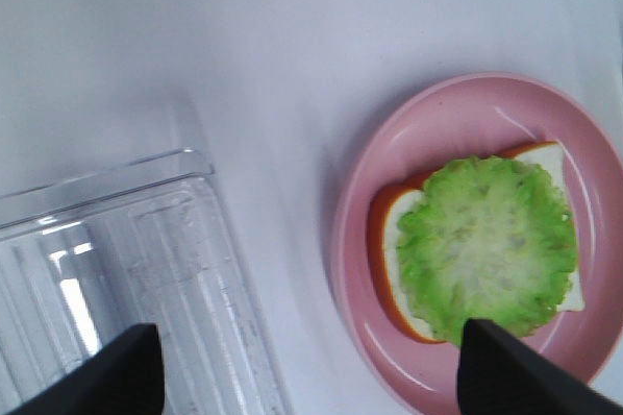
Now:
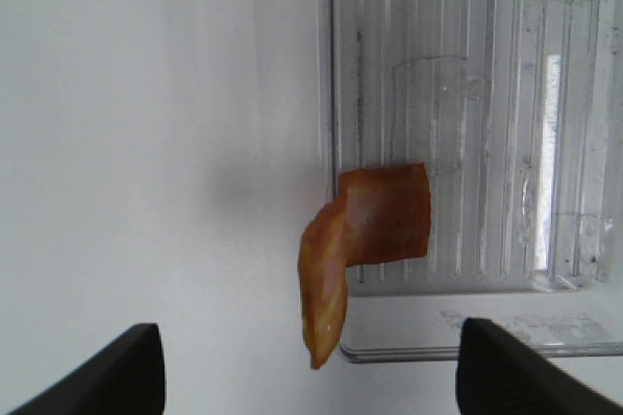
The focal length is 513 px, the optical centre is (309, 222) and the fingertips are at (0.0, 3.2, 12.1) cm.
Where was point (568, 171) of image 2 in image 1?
[229, 402]
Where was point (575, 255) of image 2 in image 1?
out of view
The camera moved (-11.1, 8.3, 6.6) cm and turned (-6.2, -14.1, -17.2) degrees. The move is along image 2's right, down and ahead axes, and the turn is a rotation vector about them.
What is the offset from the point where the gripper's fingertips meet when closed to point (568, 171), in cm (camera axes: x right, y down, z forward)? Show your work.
In image 1: (229, 402)
Lens distortion: small
With the camera's turn undone = (229, 402) rotated by (6.2, 14.1, 17.2) degrees = (315, 328)
Parallax in x = 315 − 568 = -253 px
Pixels from centre = 315 − 309 = 6 px
Depth = (focal length × move right − pixels from centre × move ahead) / parallax = (513 × (-11.1) − 6 × 6.6) / (-253) = (-5694.3 − 39.6) / (-253) = -5733.9 / (-253) = 22.7 cm
Right of the camera = (x − centre x) × depth / focal length = (568 − 309) × 22.7 / 513 = 11.5 cm
Down from the camera = (y − centre y) × depth / focal length = (171 − 222) × 22.7 / 513 = -2.3 cm
Offset = (right, down, depth) − fingertips = (11.5, -2.3, 22.7) − (0.0, 3.2, 12.1) = (11.5, -5.5, 10.6) cm
Would the fingertips close on that exact spot? no
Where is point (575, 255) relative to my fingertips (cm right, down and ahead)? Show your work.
In image 1: out of view, so can't triangulate
Depth ≈ 23.9 cm
Right of the camera = (x − centre x) × depth / focal length = (575 − 309) × 23.9 / 513 = 12.4 cm
Down from the camera = (y − centre y) × depth / focal length = (255 − 222) × 23.9 / 513 = 1.5 cm
Offset = (right, down, depth) − fingertips = (12.4, 1.5, 23.9) − (0.0, 3.2, 12.1) = (12.4, -1.7, 11.8) cm
Would the fingertips close on that exact spot? no
